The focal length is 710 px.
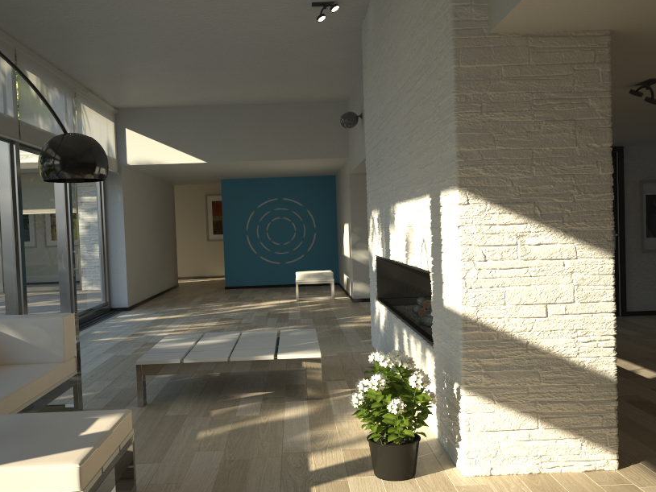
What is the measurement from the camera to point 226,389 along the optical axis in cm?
512

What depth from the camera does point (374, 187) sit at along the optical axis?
6.23 metres

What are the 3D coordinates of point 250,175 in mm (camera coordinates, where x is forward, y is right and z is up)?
(13425, -1464, 1333)

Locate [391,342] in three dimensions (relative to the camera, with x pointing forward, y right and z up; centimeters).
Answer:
(552, 49, -75)

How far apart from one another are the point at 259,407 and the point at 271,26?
3782mm

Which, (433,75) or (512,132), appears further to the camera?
(433,75)

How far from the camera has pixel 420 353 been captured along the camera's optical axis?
13.8 ft

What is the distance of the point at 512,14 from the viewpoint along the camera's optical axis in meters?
2.88

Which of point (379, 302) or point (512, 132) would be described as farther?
point (379, 302)

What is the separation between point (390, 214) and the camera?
5272mm

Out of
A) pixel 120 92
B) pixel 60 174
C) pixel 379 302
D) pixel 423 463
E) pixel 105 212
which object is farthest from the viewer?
pixel 105 212

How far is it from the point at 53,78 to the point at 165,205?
6480 millimetres

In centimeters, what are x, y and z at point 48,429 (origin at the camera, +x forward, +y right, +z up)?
(280, -111, -73)

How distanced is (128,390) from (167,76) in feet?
15.5

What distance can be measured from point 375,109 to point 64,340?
316 centimetres

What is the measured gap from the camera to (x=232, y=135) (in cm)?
1075

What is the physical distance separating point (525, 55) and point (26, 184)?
5810 millimetres

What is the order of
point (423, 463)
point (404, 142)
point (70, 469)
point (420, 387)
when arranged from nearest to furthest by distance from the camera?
point (70, 469)
point (420, 387)
point (423, 463)
point (404, 142)

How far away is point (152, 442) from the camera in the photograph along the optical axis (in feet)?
12.6

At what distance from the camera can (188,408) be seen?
15.0 ft

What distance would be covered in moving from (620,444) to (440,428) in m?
0.88

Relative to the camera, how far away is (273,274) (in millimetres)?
14267

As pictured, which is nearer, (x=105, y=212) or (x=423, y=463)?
(x=423, y=463)
